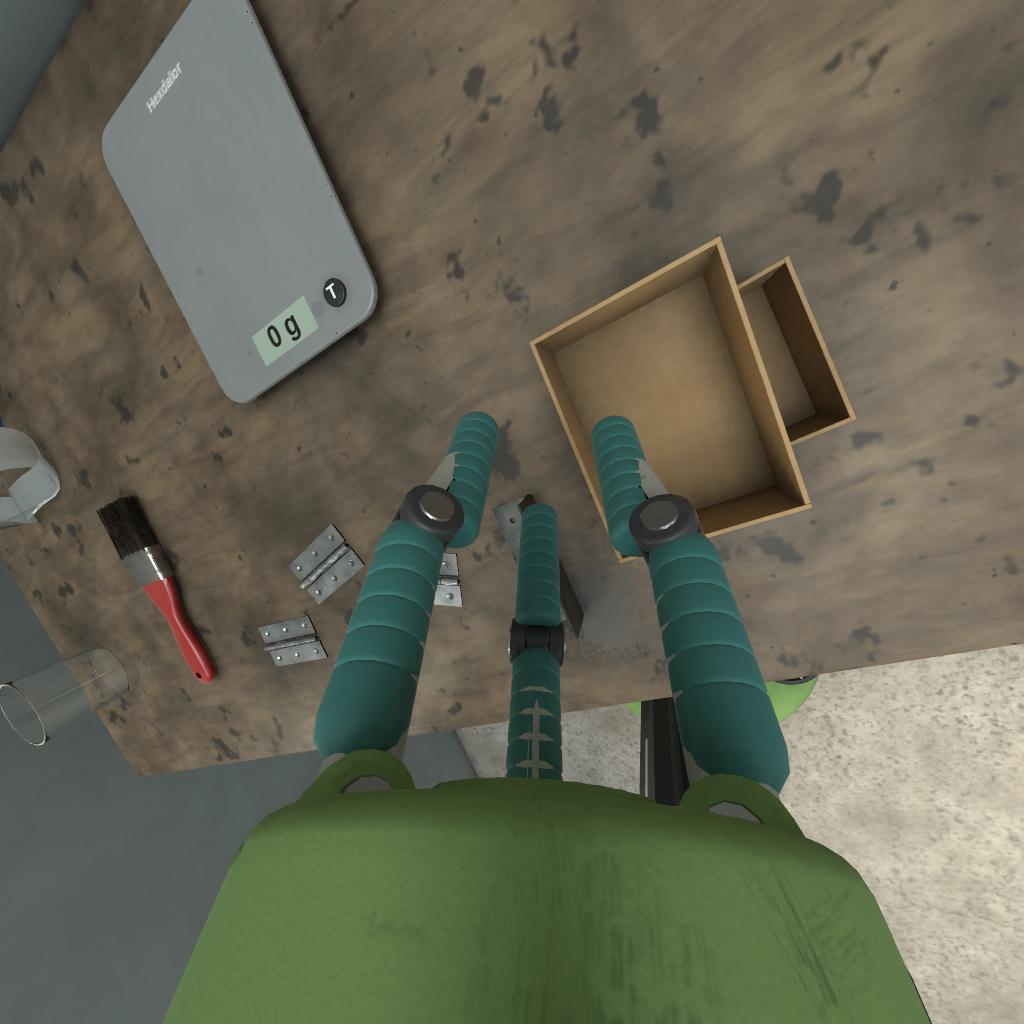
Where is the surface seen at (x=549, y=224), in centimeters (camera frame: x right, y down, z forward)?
(2.3, -17.4, 24.3)

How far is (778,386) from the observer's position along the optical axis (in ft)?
0.740

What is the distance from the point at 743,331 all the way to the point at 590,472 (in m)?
0.082

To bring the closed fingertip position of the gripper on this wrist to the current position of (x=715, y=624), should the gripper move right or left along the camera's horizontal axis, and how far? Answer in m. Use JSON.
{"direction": "right", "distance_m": 0.023}

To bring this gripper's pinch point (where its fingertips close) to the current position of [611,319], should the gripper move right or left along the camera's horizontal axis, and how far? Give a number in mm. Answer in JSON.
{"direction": "right", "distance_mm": 38}

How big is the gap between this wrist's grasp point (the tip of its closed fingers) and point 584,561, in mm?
175

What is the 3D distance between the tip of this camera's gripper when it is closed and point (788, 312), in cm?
17.0

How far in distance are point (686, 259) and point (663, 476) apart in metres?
0.100

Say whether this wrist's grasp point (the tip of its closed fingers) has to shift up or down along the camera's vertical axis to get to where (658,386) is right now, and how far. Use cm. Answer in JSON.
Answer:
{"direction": "up", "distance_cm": 5.5}

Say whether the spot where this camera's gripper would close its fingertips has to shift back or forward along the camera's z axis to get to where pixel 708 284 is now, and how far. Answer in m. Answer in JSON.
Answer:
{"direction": "forward", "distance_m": 0.052}

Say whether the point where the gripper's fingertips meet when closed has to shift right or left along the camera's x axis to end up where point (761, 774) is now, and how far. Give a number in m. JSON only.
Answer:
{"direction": "right", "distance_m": 0.023}

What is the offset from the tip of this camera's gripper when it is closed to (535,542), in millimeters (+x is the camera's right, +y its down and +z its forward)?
(-2, 19, 6)

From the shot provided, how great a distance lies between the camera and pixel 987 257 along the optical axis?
190mm

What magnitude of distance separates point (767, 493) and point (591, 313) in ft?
0.388

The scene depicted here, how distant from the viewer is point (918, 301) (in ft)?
0.662

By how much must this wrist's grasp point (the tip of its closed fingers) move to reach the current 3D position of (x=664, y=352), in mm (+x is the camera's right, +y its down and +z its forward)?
(66, -70, 70)

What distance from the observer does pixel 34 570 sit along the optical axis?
1.759 ft

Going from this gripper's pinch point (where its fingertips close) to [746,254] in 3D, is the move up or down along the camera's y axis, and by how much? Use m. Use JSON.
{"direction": "up", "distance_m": 0.131}

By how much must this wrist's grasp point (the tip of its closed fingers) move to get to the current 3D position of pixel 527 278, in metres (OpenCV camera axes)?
(0.000, -0.139, 0.126)

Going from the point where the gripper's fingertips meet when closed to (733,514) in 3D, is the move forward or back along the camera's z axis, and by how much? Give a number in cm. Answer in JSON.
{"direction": "forward", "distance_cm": 5.5}
